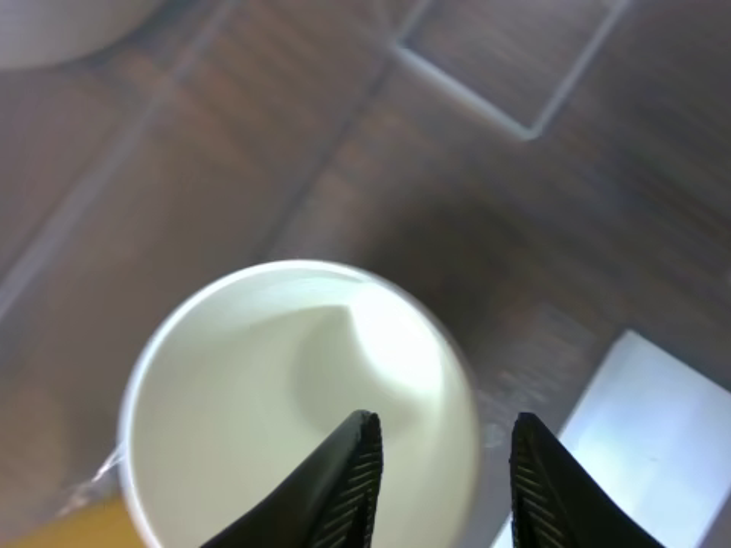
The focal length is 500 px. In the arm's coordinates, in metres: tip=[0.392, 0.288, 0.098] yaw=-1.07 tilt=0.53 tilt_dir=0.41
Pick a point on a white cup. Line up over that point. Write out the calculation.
White cup: pixel (300, 343)
Spot straight below the gripper: (428, 390)
Offset right in the picture ≈ -0.046 m
Offset up in the picture ≈ 0.016 m
Picture right, in the arm's axes = (cos(yaw), sin(yaw)) = (cos(-1.07), sin(-1.07)) = (0.480, -0.877)
Picture up, in the arm's axes = (-sin(yaw), cos(yaw)) = (0.877, 0.480)
Move = offset right × picture right + offset up × picture up = -0.046 × (0.480, -0.877) + 0.016 × (0.877, 0.480) = (-0.008, 0.048) m
New position = tip + move = (0.392, 0.288) + (-0.008, 0.048) = (0.384, 0.336) m
Length of the move = √((-0.008)² + 0.048²) = 0.049 m
Lined up before the move (within 0.02 m)? 0.049 ≥ 0.02, so no
